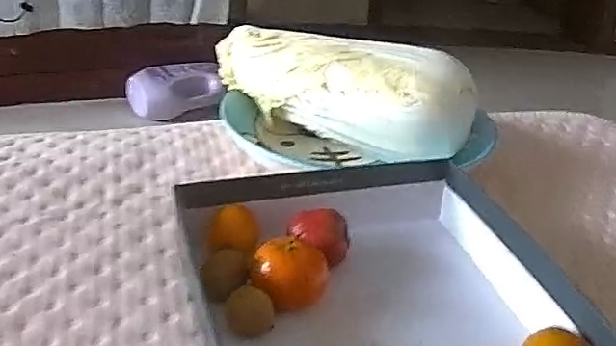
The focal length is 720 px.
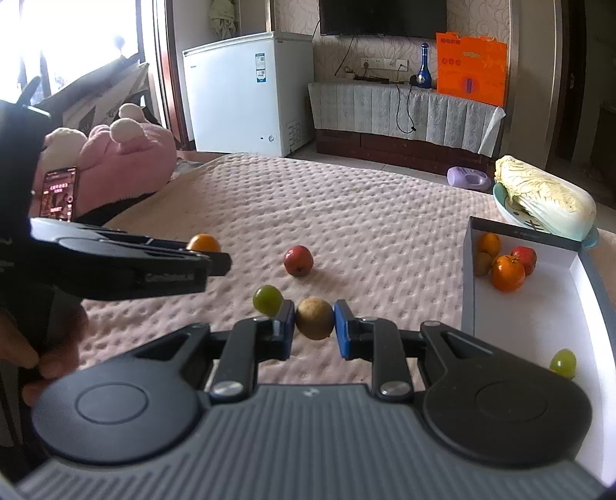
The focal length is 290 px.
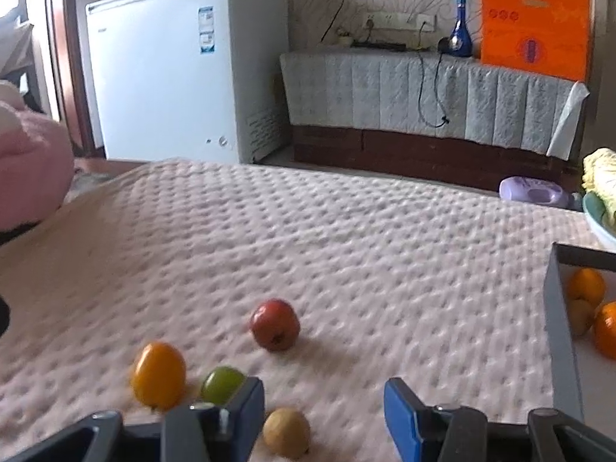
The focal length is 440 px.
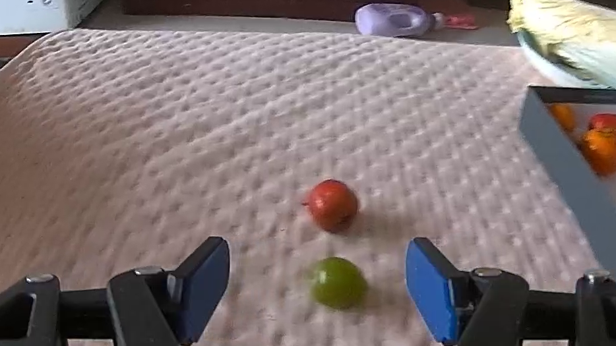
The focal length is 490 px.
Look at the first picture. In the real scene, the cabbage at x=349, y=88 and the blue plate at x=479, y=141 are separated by 4 inches, point to point.
